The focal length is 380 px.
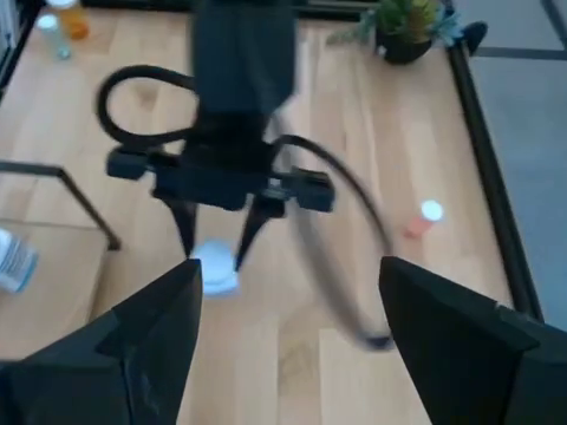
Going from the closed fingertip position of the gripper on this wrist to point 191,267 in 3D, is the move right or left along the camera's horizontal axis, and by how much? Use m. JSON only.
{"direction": "left", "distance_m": 0.027}

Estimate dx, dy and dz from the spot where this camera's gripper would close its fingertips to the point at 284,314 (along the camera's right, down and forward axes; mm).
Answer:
(-3, 103, 345)

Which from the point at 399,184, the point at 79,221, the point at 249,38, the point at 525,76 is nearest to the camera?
the point at 249,38

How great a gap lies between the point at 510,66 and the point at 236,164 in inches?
85.95

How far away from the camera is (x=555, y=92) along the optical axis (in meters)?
1.905

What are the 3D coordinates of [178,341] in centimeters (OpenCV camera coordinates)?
(-2.3, 2.8, 8.1)

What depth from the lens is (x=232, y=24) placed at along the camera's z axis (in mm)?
196

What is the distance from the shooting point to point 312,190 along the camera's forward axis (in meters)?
0.298

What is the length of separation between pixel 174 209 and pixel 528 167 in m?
1.795

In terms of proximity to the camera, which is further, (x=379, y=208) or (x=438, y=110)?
(x=438, y=110)

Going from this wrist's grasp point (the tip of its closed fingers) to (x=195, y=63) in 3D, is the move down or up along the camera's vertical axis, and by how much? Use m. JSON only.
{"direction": "up", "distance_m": 0.098}

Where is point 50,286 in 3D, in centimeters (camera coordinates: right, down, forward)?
(-25.2, 8.0, 39.7)

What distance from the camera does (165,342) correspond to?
0.074 m

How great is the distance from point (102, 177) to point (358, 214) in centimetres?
35.3

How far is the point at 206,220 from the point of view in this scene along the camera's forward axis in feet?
1.634

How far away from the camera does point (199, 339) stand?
0.433 m

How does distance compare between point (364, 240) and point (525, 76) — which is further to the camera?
point (525, 76)

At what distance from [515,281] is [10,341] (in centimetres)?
57.7

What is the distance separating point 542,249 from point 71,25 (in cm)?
168.2

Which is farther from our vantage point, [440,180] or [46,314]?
[440,180]

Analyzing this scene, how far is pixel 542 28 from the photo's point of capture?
2.114 m

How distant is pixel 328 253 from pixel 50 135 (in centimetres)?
43.1

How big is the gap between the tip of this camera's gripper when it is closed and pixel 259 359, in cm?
35.4

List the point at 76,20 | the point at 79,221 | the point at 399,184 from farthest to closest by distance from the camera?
the point at 76,20 > the point at 399,184 > the point at 79,221

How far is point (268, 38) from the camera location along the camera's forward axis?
200mm

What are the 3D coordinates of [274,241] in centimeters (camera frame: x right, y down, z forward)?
(-1.2, 3.7, 49.5)

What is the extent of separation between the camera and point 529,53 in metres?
2.023
